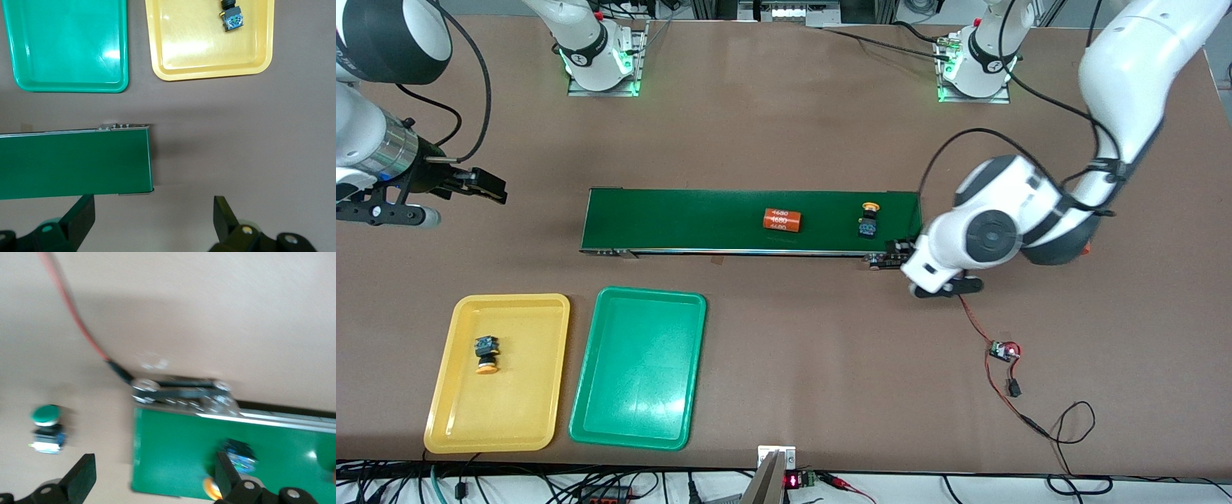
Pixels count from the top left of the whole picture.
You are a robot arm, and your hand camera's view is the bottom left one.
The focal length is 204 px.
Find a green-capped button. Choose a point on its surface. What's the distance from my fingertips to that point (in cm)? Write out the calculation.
Where the fingertips would meet: at (156, 457), depth ≈ 16.4 cm
Green-capped button: at (46, 428), depth ≈ 31.7 cm
Forward = object depth − fingertip depth = 31.7 − 16.4 = 15.3 cm
Right of the fingertips ≈ -18.3 cm
Down from the fingertips ≈ 1.5 cm
Straight-line distance = √(forward² + right² + down²) = √(15.3² + (-18.3)² + 1.5²) = 23.9 cm
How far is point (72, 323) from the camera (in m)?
0.27
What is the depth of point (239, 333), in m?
0.27
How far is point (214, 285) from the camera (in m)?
0.25
